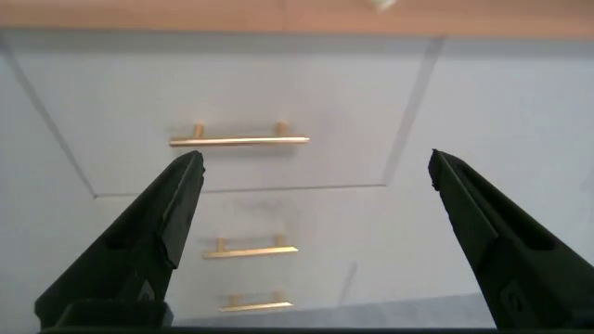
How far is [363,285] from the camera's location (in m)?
0.620

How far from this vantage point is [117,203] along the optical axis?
1.284ft

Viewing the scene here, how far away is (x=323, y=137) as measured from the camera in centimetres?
35.5

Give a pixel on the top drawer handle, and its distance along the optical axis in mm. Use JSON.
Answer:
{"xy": [239, 140], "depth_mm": 329}

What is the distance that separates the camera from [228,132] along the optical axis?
33.7 centimetres

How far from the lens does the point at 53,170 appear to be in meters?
0.345

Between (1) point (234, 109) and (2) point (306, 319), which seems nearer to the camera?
(1) point (234, 109)

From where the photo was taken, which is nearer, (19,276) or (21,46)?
(21,46)

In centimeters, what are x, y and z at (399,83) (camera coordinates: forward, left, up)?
(31.5, -11.0, 8.7)

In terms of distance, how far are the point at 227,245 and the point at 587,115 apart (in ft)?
1.686

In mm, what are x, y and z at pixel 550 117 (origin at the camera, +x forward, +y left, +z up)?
(364, -313, 61)

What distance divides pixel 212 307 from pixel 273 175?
0.382 m

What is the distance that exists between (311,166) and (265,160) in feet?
0.192

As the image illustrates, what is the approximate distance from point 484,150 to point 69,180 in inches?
20.56

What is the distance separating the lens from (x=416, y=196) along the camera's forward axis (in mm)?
445

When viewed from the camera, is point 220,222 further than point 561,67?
Yes

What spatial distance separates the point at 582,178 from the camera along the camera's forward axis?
1.483 ft

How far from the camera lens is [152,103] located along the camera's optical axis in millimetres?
301
